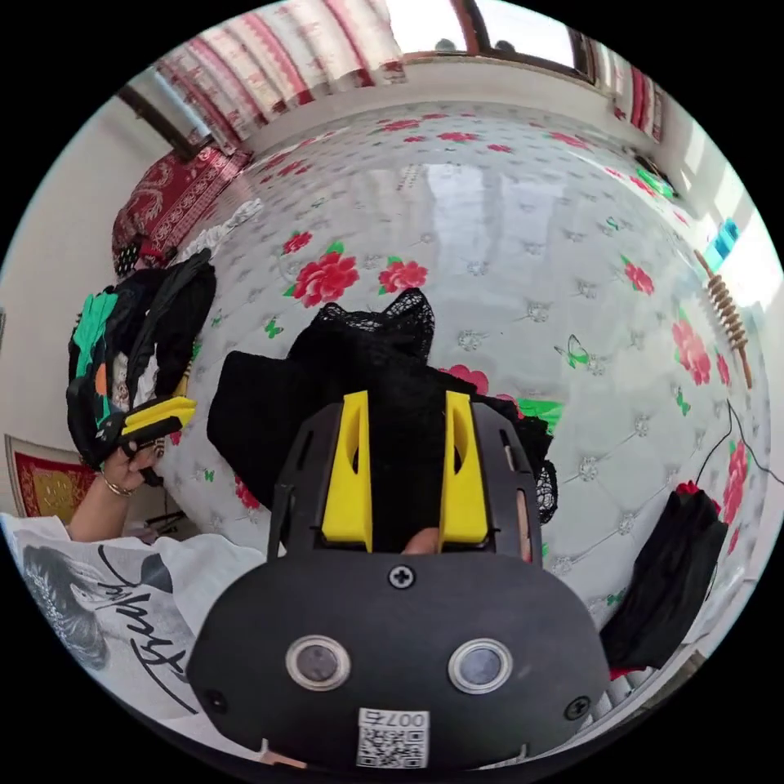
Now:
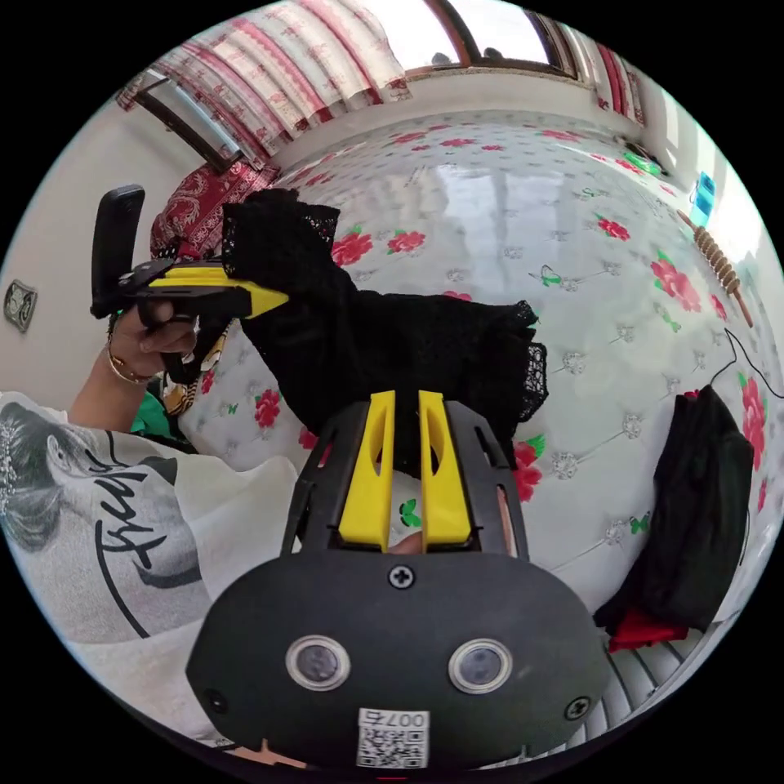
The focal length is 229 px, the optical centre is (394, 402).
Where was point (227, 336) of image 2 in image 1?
[190, 378]
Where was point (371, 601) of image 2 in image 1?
on the gripper
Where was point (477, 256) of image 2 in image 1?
[495, 313]
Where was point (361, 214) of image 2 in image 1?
[343, 224]
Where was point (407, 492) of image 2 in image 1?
hidden
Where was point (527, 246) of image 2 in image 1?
[555, 303]
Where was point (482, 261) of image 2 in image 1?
[502, 323]
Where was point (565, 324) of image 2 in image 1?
[587, 421]
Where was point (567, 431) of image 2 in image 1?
[569, 538]
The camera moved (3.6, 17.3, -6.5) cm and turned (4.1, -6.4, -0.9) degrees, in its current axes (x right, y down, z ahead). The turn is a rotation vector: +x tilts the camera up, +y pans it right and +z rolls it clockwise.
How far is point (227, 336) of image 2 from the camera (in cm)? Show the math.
Same point in image 1: (190, 378)
Lens distortion: too large to triangulate
Depth ~ 62.0 cm
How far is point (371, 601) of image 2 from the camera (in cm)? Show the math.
Same point in image 1: it moves with the camera, so can't triangulate
Depth ~ 4.1 cm
